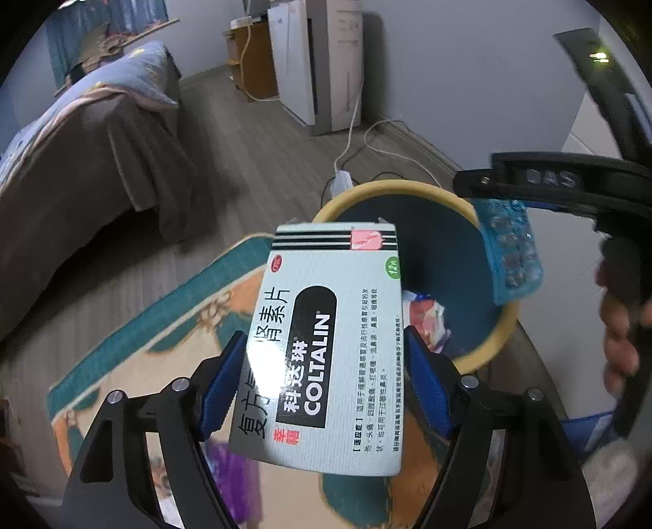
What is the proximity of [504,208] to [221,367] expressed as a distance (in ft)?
0.626

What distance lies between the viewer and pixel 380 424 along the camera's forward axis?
0.079m

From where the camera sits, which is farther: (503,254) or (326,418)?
(503,254)

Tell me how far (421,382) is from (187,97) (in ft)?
7.831

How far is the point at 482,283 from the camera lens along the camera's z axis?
296mm

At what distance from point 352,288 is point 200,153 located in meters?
1.064

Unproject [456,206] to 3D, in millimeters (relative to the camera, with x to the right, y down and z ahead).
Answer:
(177, -85, 302)

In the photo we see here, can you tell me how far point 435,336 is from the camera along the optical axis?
1.143ft

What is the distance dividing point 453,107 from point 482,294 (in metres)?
0.573

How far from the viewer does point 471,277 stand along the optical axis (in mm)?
325

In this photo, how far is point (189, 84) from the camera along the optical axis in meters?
1.849

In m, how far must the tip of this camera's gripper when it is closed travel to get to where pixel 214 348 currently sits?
0.166

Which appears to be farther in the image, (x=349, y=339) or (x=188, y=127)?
(x=188, y=127)

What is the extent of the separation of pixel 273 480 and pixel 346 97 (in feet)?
3.469

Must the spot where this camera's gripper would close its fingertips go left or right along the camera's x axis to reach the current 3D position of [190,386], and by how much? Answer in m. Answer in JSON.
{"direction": "left", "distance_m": 0.046}

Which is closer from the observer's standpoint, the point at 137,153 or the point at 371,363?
the point at 371,363

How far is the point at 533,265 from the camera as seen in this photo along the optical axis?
137 mm

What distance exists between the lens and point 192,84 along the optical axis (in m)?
1.785

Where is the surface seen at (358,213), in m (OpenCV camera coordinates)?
(0.042, -0.073, 0.322)

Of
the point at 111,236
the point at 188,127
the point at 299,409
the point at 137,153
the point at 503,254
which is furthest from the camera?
the point at 188,127

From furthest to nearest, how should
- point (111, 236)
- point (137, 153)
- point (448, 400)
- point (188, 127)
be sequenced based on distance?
point (188, 127), point (111, 236), point (137, 153), point (448, 400)

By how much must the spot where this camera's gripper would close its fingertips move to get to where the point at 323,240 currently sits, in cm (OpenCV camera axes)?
(-0.1, -5.0, 0.2)

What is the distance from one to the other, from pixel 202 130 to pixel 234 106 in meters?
0.296

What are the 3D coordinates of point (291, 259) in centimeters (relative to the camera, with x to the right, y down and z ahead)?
(-1.8, -0.5, 12.8)

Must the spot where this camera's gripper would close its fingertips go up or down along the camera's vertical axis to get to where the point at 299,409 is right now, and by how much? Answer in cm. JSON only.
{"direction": "down", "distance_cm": 2.0}

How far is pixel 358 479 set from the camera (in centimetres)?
16.3

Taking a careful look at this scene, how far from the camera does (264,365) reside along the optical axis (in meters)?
0.099
